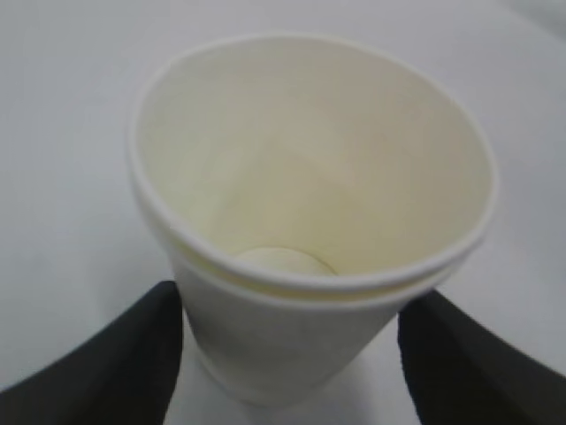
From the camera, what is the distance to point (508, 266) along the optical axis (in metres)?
0.18

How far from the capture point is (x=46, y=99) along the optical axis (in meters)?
0.22

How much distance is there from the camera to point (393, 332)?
154 millimetres

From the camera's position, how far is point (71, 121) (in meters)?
0.21

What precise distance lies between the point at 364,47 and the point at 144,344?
0.819 feet

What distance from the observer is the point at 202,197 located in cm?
12.6

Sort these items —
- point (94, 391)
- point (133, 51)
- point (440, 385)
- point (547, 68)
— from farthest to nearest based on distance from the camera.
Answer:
point (547, 68), point (133, 51), point (440, 385), point (94, 391)

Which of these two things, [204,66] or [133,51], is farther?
[133,51]

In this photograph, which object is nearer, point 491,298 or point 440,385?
point 440,385

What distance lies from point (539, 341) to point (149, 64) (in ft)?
0.75

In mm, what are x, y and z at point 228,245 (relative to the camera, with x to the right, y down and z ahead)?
(-19, 17, 152)

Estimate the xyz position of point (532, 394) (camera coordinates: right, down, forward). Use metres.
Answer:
(0.038, 0.030, 0.067)

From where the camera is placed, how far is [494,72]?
28.3 centimetres

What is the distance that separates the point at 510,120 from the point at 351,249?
159mm

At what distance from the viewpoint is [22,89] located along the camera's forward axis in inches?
8.70

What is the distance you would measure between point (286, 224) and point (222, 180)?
1.38 inches

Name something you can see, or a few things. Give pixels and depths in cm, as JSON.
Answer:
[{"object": "cup", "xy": [309, 176], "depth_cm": 13.8}]

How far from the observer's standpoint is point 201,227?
134 mm
